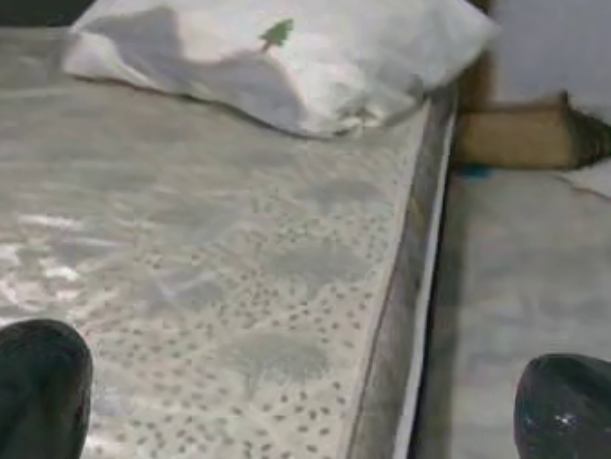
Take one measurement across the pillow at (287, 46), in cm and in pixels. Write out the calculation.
Real size ≈ 66.2 cm
Opposite edges: (72, 28), (470, 62)
Size in the image = √((470 - 72)² + (62 - 28)²) = 399 px
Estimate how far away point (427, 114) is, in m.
1.062
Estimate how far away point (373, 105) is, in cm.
101.0
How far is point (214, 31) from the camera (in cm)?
106.8
